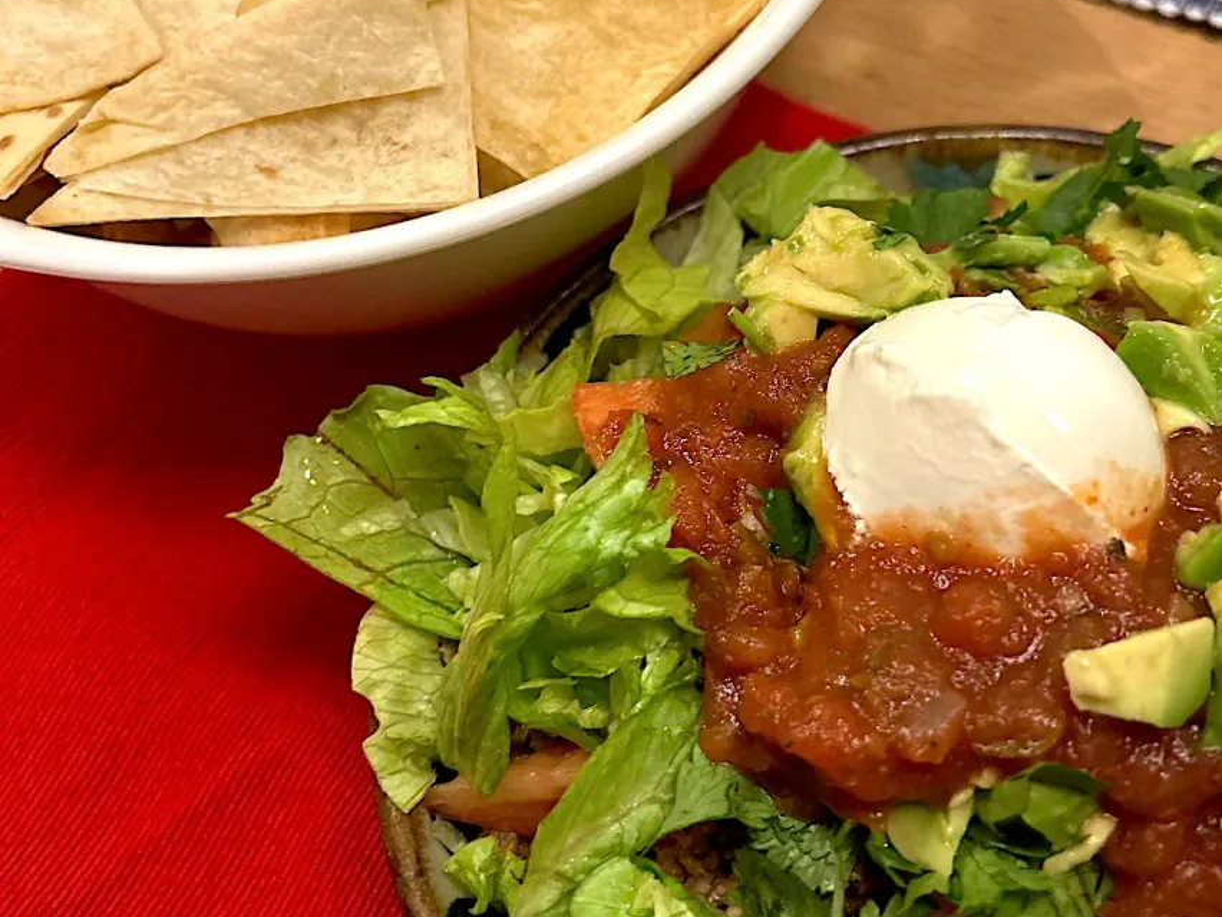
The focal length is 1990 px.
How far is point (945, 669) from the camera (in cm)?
26.0
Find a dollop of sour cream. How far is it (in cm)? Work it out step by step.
Pixel: (991, 431)
Edges: (826, 393), (1165, 471)
Size in pixels = sqrt((1165 - 826)^2 + (471 - 393)^2) = 348 px
True size: about 4.6 cm
Distance from the camera = focal length * true size / size in pixels = 1990 * 4.6 / 348 = 26.3 cm
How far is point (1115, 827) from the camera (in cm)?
26.0
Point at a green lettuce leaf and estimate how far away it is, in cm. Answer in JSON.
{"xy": [578, 850], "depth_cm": 27.3}
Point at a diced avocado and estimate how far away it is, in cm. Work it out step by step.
Pixel: (844, 269)
Edges: (742, 266), (948, 274)
Size in pixels = sqrt((948 - 742)^2 + (274 - 266)^2) = 206 px
True size: about 3.2 cm
Distance from the camera = focal length * true size / size in pixels = 1990 * 3.2 / 206 = 30.9 cm
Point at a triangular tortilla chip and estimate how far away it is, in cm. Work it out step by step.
Pixel: (301, 160)
Edges: (30, 221), (466, 122)
Size in pixels = sqrt((466 - 30)^2 + (221 - 122)^2) = 447 px
True size: about 7.3 cm
Distance from the camera = focal length * true size / size in pixels = 1990 * 7.3 / 447 = 32.5 cm
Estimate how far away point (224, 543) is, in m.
0.360
